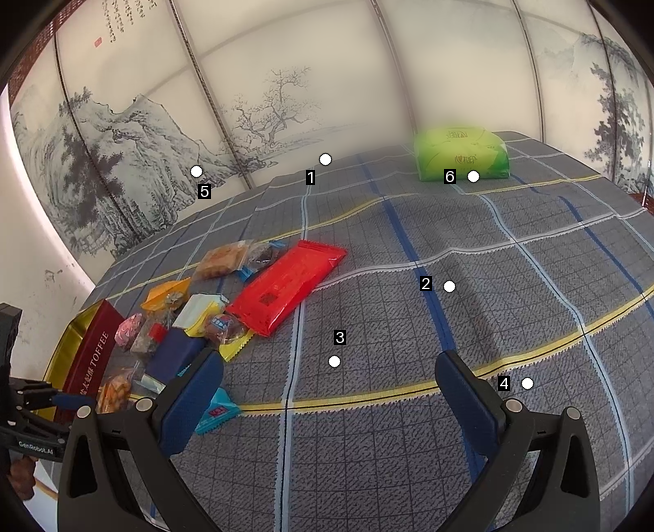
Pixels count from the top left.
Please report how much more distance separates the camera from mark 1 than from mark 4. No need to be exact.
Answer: 53 centimetres
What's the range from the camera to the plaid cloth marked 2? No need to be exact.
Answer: 17 centimetres
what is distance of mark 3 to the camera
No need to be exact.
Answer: 16 centimetres
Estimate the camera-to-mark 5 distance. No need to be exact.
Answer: 63 centimetres
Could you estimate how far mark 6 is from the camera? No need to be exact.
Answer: 28 centimetres
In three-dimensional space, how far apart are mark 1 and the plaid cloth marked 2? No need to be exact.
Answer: 57 centimetres
